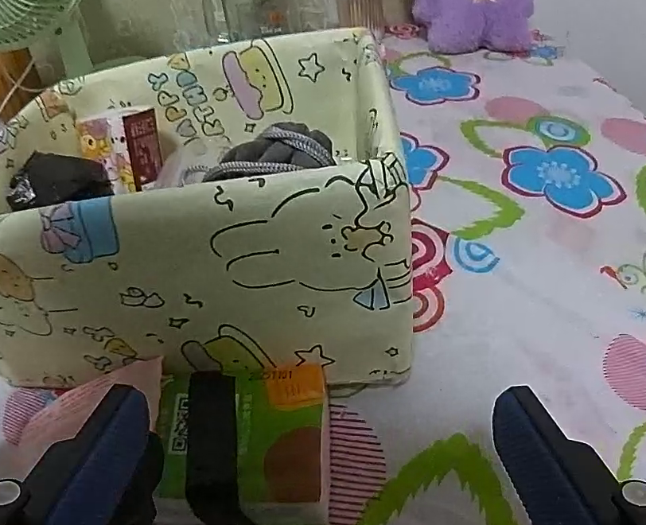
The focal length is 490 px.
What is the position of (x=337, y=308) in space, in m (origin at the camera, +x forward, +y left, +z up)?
(0.156, -0.005, -0.015)

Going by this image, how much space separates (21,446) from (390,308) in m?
0.170

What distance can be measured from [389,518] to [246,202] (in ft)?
0.366

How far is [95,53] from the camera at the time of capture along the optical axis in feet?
2.004

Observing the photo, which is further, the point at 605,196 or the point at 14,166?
the point at 605,196

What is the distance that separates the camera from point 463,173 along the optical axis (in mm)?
296

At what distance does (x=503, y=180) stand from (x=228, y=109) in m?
0.168

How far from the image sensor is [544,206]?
10.25 inches

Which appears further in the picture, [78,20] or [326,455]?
[78,20]

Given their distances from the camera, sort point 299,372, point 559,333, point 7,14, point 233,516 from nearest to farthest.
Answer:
point 233,516, point 299,372, point 559,333, point 7,14

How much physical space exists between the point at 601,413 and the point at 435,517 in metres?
0.077

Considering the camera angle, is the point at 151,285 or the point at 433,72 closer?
the point at 151,285

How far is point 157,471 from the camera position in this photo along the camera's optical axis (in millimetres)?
127

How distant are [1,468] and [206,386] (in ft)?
0.377

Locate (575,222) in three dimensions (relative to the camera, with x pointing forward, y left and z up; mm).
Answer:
(246, -140, 22)

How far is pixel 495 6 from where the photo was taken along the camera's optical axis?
0.441 m

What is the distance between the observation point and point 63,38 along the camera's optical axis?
1.569 feet

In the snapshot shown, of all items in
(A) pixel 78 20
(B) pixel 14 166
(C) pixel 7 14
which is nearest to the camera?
(B) pixel 14 166

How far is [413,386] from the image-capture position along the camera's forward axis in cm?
18.6

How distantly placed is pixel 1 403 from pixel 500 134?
35.7cm

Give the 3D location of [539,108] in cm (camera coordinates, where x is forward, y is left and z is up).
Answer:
(35.7, -17.6, 12.5)

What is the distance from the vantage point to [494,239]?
0.245m

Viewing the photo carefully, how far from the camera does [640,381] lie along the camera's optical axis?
0.167 meters
